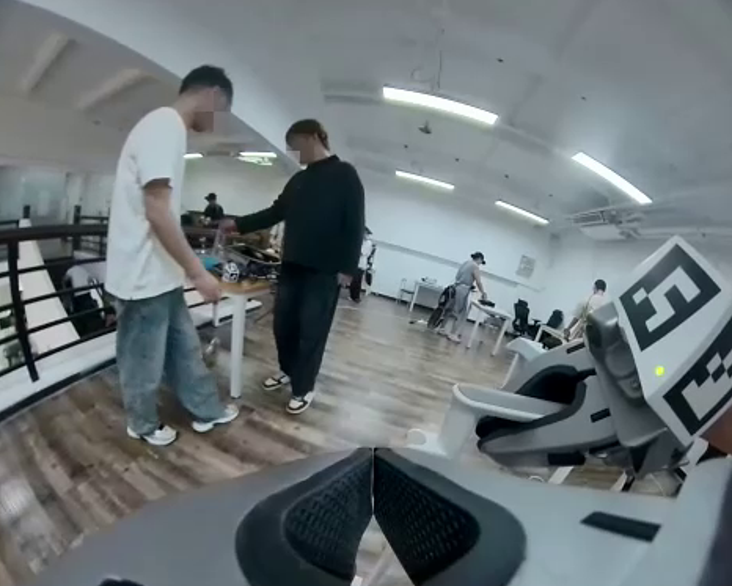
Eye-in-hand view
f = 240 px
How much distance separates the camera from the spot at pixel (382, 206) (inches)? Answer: Around 230.1 in.
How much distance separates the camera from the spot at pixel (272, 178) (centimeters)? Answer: Around 563.4 cm.
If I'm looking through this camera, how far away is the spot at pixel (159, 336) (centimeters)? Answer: Around 78.6 cm.
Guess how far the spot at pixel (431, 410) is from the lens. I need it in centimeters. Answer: Around 176.7 cm.
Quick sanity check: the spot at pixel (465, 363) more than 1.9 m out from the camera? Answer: Yes.
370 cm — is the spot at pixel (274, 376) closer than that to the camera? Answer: Yes.
